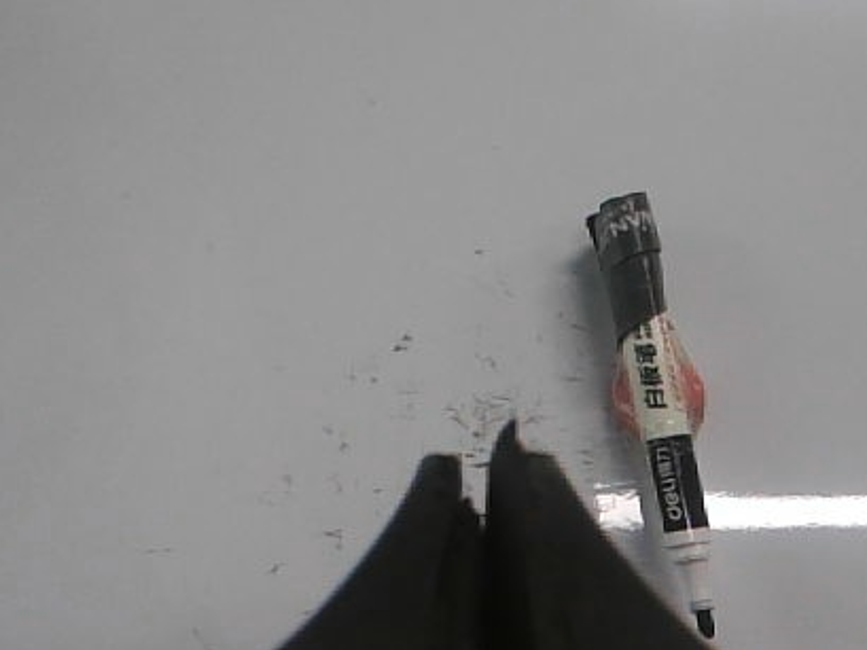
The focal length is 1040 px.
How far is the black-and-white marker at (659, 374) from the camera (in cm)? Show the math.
True span ≈ 13.0 cm
Edges: (619, 198), (713, 604)
Apparent span = √((713 - 619)² + (604 - 198)²) = 417 px
Depth = focal length · true span / apparent span = 1040 · 13.0 / 417 = 32.4 cm
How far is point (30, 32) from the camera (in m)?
0.39
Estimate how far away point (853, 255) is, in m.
0.35
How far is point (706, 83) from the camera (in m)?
0.37
